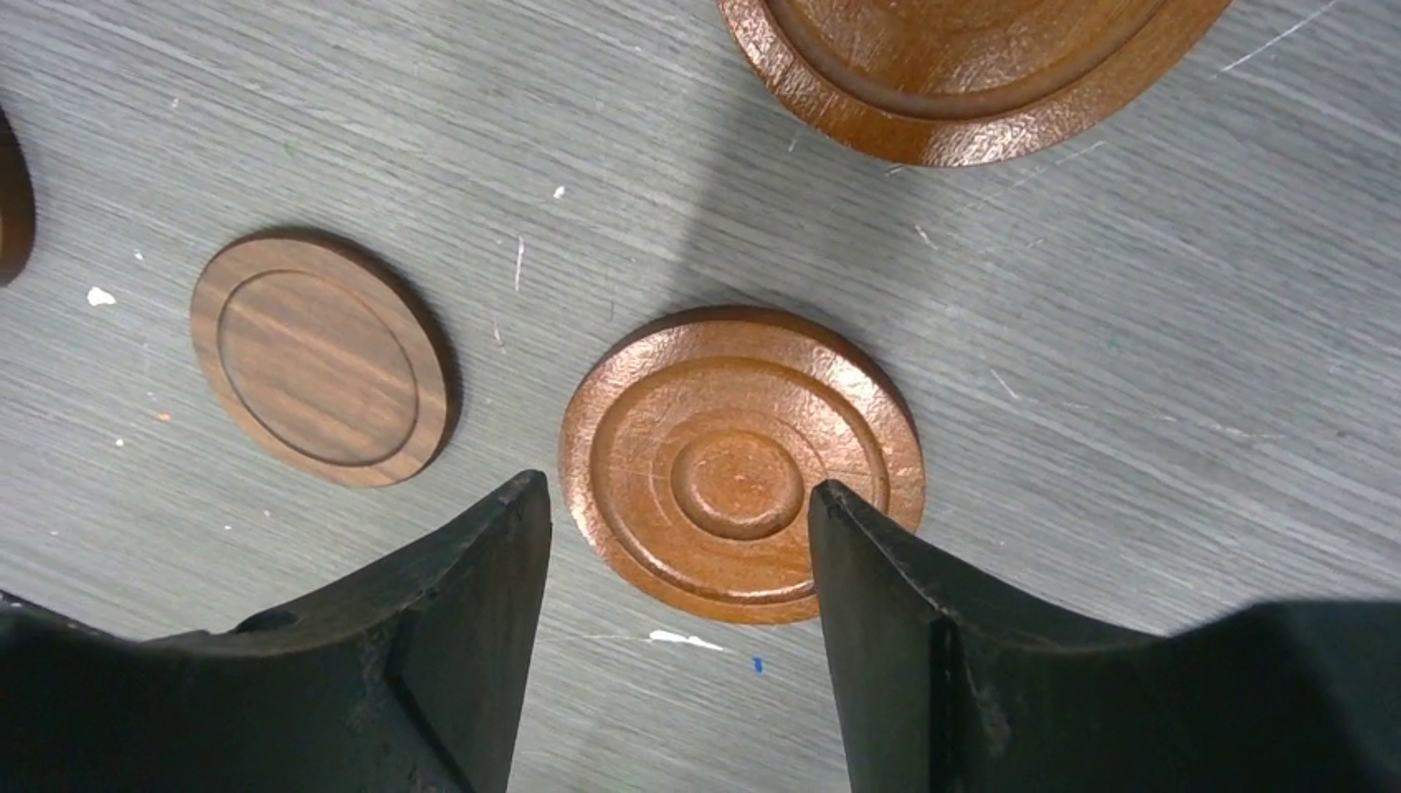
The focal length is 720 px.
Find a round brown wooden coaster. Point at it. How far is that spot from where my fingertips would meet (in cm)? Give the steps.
Where the fingertips would meet: pixel (677, 492), depth ~ 14.9 cm
Round brown wooden coaster: pixel (318, 339), depth ~ 22.3 cm
Ahead = object depth - fingertip depth = 22.3 - 14.9 = 7.4 cm
Right of the fingertips ~ -11.4 cm
Down from the fingertips ~ -3.9 cm
Distance = sqrt(ahead**2 + right**2 + down**2) = sqrt(7.4**2 + (-11.4)**2 + (-3.9)**2) = 14.1 cm
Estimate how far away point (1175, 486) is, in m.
0.20
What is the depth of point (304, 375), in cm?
23.0
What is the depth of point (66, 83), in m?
0.20
